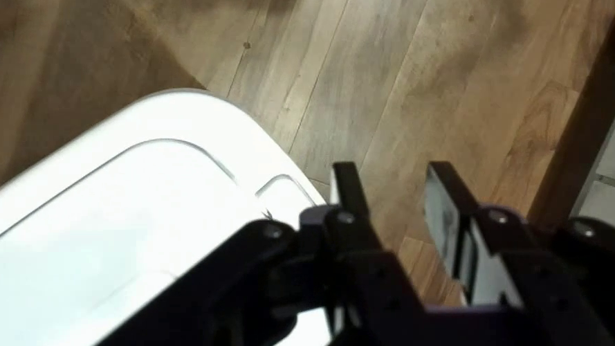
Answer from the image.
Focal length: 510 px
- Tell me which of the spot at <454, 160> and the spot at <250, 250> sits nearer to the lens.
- The nearer one is the spot at <250, 250>.
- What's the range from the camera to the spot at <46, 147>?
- It's about 97.0 centimeters away.
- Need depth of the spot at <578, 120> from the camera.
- The spot at <578, 120> sits about 110.0 centimeters away.
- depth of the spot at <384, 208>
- 108.6 centimeters, roughly.
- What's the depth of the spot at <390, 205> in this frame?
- 108.6 centimeters from the camera.
